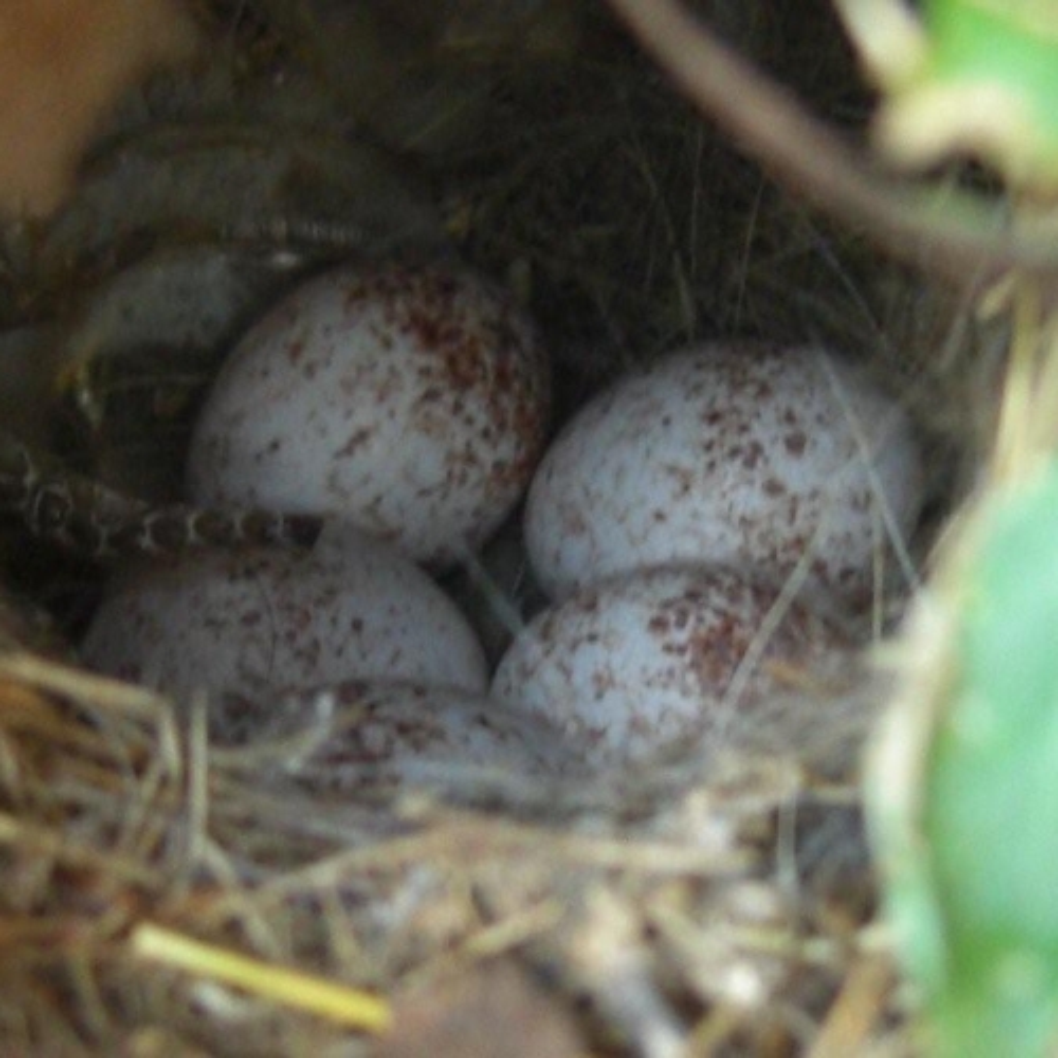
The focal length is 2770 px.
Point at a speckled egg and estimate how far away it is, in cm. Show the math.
Pixel: (282, 621)
Endpoints: (92, 625), (464, 621)
Span in the image = √((464 - 92)² + (625 - 621)²) = 372 px
Real span ≈ 1.7 cm
Depth = focal length × real span / span in the image = 2770 × 1.7 / 372 = 12.7 cm
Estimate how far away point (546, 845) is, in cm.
9.5
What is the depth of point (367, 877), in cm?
9.6
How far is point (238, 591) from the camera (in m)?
0.122
